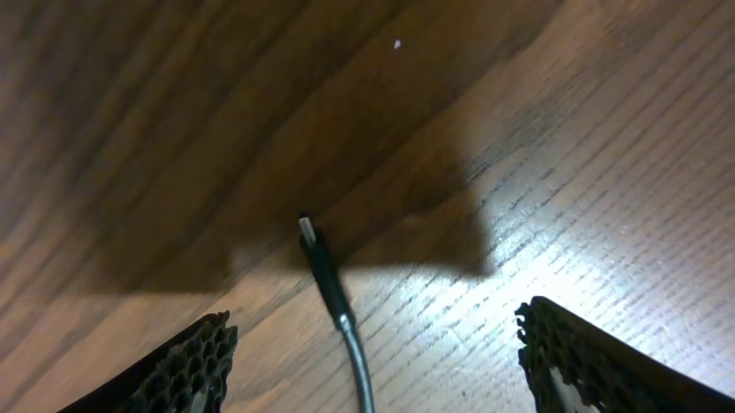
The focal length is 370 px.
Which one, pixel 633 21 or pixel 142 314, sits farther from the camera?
pixel 142 314

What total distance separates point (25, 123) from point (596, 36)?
0.145m

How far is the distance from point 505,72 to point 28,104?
0.120 meters

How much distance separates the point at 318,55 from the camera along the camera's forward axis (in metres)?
0.091

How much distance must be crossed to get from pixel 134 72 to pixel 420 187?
0.078m

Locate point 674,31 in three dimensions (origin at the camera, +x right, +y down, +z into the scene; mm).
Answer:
(77, -43, 91)

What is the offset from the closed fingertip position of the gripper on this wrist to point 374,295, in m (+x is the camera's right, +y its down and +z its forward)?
(0.003, -0.008, 0.016)

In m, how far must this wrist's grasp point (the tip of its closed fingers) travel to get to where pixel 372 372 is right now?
0.031

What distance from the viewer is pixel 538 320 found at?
0.086m

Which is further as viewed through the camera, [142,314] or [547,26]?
[142,314]

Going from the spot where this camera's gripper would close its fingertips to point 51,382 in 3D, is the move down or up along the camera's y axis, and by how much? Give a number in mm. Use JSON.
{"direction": "down", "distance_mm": 22}

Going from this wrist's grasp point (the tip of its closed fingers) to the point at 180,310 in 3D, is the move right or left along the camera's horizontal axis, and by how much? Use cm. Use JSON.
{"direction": "left", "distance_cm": 5.5}

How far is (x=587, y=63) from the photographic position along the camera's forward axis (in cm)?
9.3

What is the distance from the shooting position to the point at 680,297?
4.46 inches

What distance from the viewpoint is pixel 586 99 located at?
0.313 feet

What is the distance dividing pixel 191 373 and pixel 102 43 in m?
0.081

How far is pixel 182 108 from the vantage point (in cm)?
9.4

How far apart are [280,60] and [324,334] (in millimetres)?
79

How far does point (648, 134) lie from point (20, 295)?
0.183 metres

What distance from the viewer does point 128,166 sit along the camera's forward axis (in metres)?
0.098

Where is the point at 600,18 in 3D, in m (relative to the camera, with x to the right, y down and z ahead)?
(0.057, -0.045, 0.090)

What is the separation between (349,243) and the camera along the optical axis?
0.106m

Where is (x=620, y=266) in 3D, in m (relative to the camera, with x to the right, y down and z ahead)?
(0.076, 0.018, 0.110)

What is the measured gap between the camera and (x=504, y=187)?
0.102 meters

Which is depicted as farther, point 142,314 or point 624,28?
point 142,314
